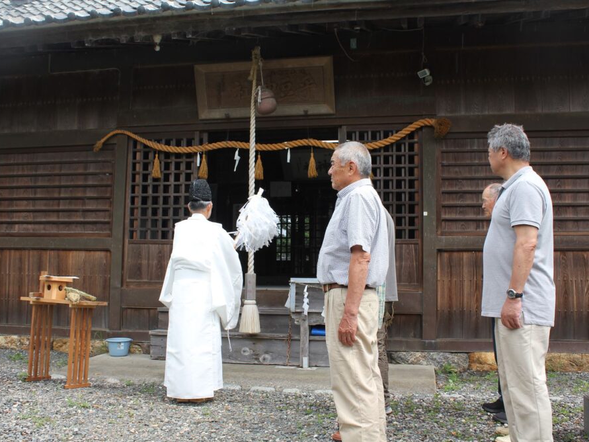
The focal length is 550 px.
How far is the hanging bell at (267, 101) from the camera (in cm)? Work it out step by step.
Endpoints: (263, 87), (263, 115)
Actual span ≈ 31.3 cm
Span in the image = 115 - 87 = 28 px
Depth = focal length × actual span / span in the image = 550 × 31.3 / 28 = 614.8 cm
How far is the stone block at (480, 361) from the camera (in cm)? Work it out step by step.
Endpoints: (468, 362), (495, 362)
Actual span ≈ 29.6 cm
Span in the image = 495 - 468 = 27 px
Depth = focal length × actual span / span in the image = 550 × 29.6 / 27 = 603.0 cm
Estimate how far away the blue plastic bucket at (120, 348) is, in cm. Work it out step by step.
Endpoints: (105, 340), (131, 340)
Actual span ≈ 30.0 cm
Span in the image = 131 - 105 = 26 px
Depth = focal length × actual span / span in the image = 550 × 30.0 / 26 = 634.6 cm
